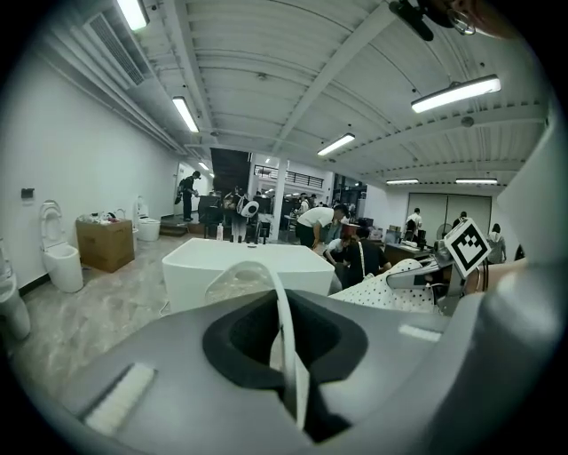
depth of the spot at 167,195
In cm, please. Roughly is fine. approx. 365 centimeters
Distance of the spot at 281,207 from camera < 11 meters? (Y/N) Y
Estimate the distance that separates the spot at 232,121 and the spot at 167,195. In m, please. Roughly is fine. approx. 3.26 meters
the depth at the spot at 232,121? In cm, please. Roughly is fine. approx. 259 centimeters
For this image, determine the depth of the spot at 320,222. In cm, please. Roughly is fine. approx. 211 centimeters
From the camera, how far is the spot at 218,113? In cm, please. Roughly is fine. approx. 223 centimeters
